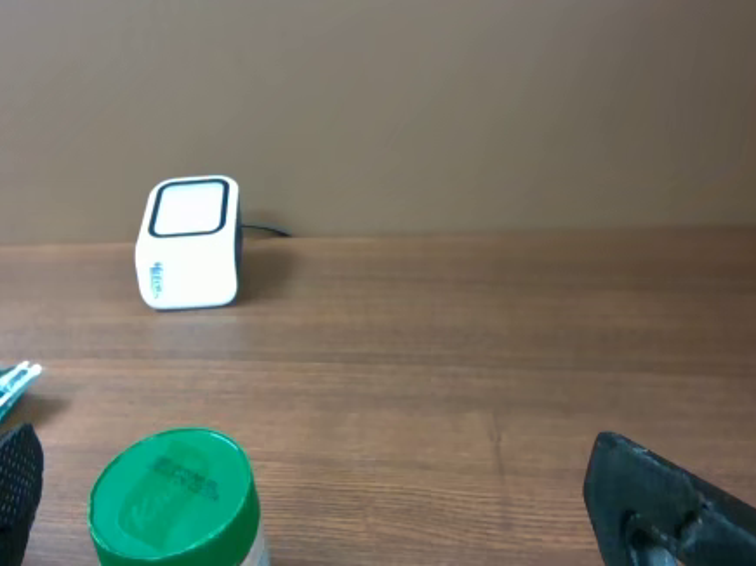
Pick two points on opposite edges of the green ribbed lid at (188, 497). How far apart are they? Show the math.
Physical size ≈ 6.5 cm
Opposite edges: (91, 497), (256, 497)
Size in the image = 256 - 91 = 165 px
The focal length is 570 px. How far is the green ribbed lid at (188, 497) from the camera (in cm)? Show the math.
Distance from the camera = focal length · physical size / size in the image = 570 · 6.5 / 165 = 22.5 cm
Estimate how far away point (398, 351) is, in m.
0.435
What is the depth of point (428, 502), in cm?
30.6
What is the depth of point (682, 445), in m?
0.330
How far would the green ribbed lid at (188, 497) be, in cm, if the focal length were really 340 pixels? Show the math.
Distance from the camera = focal length · physical size / size in the image = 340 · 6.5 / 165 = 13.4 cm
